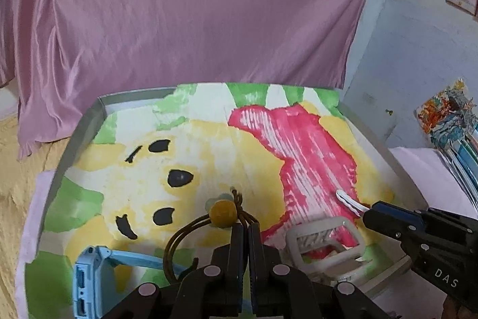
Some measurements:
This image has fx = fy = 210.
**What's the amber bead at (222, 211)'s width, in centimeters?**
1.7

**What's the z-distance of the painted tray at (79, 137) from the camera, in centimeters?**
15.4

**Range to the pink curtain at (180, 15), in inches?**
22.3

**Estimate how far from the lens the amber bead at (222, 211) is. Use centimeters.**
12.2

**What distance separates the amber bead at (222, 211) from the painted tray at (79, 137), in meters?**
0.164

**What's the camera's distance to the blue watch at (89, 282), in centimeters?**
7.1

